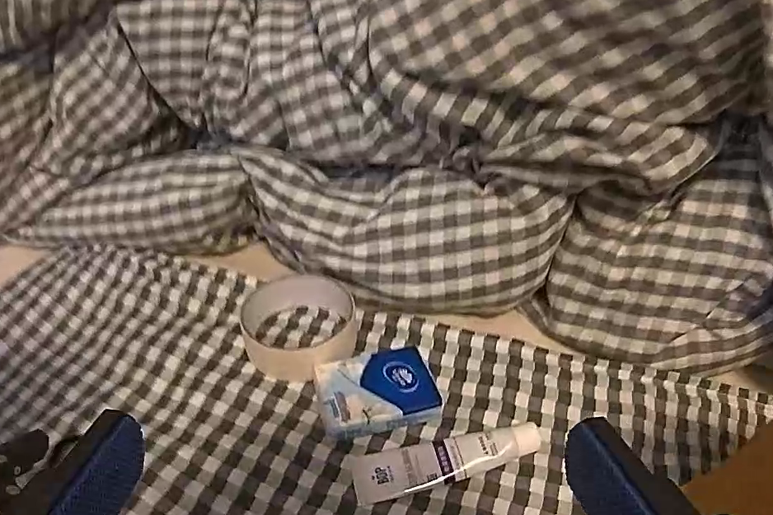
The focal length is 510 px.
Does the blue tissue pack fit in 10 cm of space side to side?
A. Yes
B. No
Answer: A. Yes
Which one's nearer, the blue tissue pack or the white tape roll?
A. the white tape roll
B. the blue tissue pack
Answer: B. the blue tissue pack
Camera distance of the white cream tube seen at (391, 473)?
A. 56 cm
B. 217 cm
C. 28 cm
D. 110 cm
Answer: C. 28 cm
